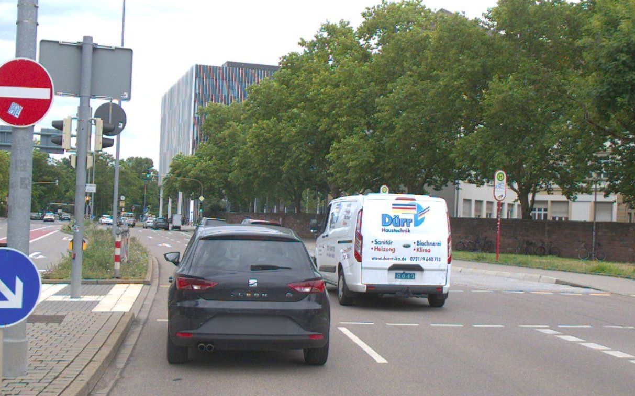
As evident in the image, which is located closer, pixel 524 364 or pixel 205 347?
pixel 205 347

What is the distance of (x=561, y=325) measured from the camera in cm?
1361

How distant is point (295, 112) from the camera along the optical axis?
227 ft

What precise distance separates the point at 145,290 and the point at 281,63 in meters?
63.2

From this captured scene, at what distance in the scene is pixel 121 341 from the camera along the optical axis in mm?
9920

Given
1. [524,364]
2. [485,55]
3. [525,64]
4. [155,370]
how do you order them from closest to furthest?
[155,370] < [524,364] < [525,64] < [485,55]

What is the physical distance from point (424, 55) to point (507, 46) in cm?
884

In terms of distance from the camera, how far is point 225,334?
311 inches

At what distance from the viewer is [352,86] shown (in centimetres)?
6198

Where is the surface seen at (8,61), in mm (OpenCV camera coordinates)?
(-2836, -1193, 7642)

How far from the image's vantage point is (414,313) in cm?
1484

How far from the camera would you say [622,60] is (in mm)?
29406

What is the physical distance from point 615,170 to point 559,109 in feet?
16.0

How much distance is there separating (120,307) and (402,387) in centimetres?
745

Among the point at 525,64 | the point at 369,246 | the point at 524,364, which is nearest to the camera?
the point at 524,364

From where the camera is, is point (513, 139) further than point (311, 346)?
Yes

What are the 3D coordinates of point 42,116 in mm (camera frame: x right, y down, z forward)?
(-2426, -690, 7344)

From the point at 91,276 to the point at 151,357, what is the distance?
9903 mm

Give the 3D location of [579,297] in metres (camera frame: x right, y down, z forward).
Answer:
(5.83, 2.10, 19.09)

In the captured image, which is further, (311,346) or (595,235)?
(595,235)

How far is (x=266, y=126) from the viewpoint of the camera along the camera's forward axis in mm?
68955

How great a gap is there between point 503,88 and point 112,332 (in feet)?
136

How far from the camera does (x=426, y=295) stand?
14.4m
